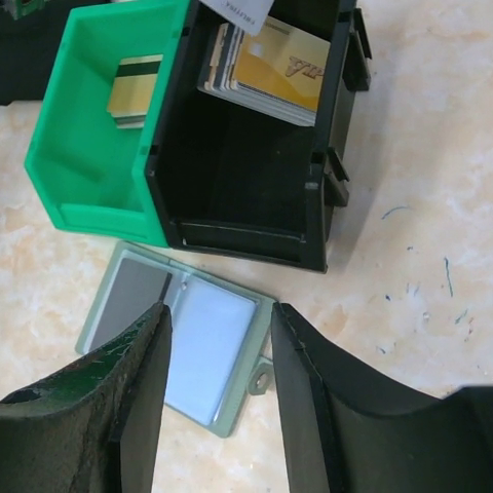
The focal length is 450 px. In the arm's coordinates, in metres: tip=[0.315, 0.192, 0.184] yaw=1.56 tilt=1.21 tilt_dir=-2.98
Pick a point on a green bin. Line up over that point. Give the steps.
Green bin: at (87, 154)
Where the gripper would land: (333, 350)
Offset right in the image ≈ -0.196 m
Offset up in the image ≈ 0.173 m
Image right, in the arm's axes = (cos(yaw), sin(yaw)) = (cos(1.56), sin(1.56)) = (0.011, 1.000)
Image up, in the arm's axes = (-sin(yaw), cos(yaw)) = (-1.000, 0.011)
Move = offset right × image right + offset up × image up = -0.196 × (0.011, 1.000) + 0.173 × (-1.000, 0.011) = (-0.175, -0.194) m
Goal = tip + move = (0.315, 0.192) + (-0.175, -0.194) = (0.140, -0.002) m
Distance to move = √((-0.175)² + (-0.194)²) = 0.261 m
Already lined up (within 0.02 m)? 0.261 ≥ 0.02, so no
